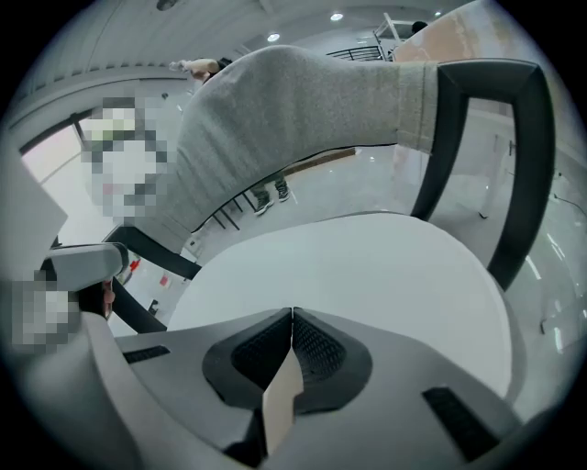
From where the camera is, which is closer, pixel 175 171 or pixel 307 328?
pixel 307 328

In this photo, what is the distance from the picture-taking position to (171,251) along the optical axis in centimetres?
21.1

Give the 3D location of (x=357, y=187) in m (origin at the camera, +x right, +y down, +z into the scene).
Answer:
(0.566, -0.451, 1.112)

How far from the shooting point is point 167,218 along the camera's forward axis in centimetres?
20.2

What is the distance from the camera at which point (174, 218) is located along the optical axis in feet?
0.701

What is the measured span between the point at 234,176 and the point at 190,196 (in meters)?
0.099

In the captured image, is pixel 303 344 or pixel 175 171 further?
pixel 175 171

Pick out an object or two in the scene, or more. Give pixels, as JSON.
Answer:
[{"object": "cushion", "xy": [367, 267]}]

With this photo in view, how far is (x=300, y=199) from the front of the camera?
1.380 metres

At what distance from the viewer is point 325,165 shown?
179.3cm

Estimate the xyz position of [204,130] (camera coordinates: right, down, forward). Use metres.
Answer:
(-0.178, -0.219, 0.209)

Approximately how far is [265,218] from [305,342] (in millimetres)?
1391

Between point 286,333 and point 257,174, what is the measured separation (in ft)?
0.922

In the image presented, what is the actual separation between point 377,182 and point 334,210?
501 mm

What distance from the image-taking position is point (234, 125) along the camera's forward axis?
21.7 cm

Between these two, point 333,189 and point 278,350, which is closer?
point 278,350

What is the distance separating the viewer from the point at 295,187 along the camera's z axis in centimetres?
164.3

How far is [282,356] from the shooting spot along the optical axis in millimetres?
87
